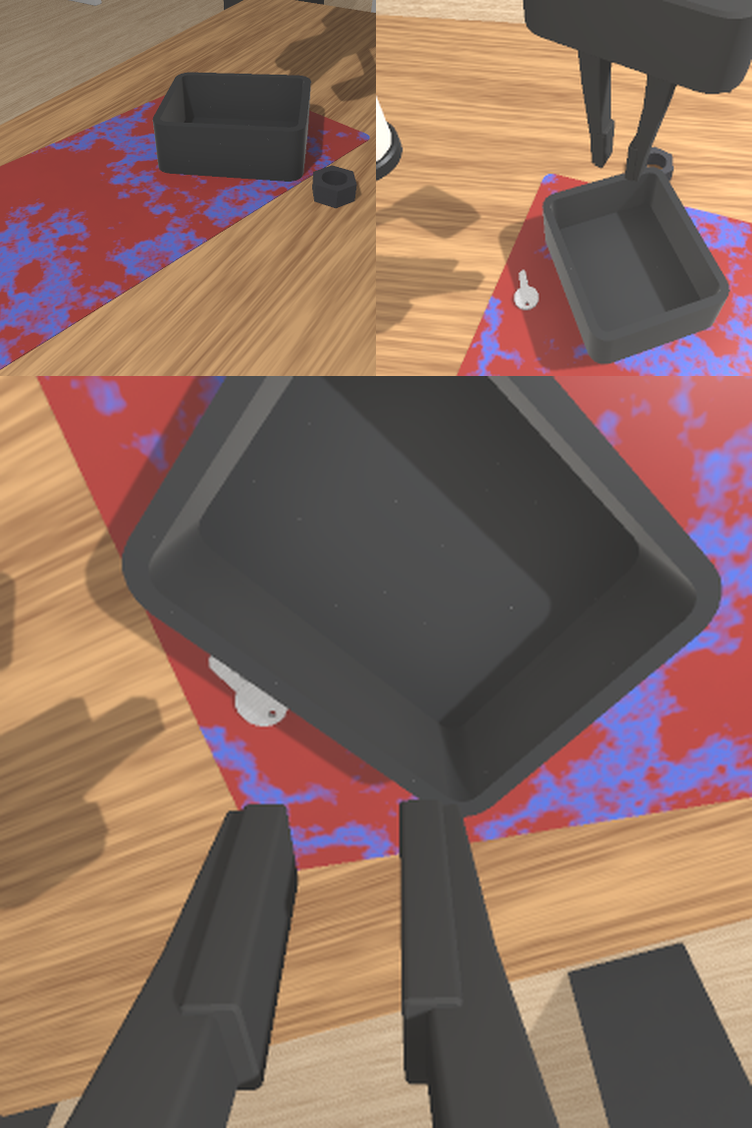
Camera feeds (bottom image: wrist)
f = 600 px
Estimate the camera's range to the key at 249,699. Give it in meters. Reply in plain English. The key at 249,699 appears at a camera distance of 0.278 m.
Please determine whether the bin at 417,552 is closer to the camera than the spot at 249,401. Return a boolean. false
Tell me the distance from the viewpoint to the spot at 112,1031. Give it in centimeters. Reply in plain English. The estimated depth of the spot at 112,1031 from the camera is 43.5 cm.
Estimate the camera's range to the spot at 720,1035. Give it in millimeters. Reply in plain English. The spot at 720,1035 has a depth from the camera of 1143 mm.
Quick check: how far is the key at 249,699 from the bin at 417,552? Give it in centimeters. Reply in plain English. As the crow flies, the key at 249,699 to the bin at 417,552 is 10.0 cm.
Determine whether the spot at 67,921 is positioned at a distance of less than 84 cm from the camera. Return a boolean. true
